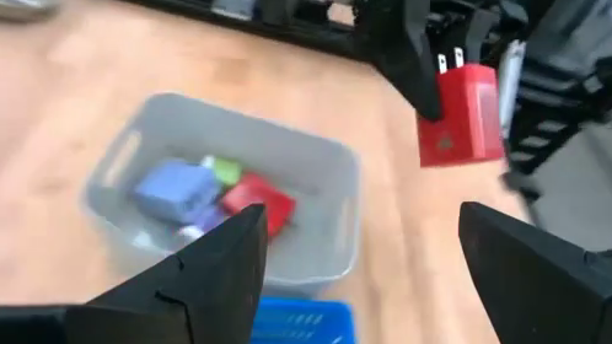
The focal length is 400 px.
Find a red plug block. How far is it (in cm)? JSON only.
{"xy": [255, 191], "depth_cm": 36.4}
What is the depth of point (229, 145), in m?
0.367
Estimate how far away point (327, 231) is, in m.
0.387
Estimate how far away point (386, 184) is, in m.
0.462
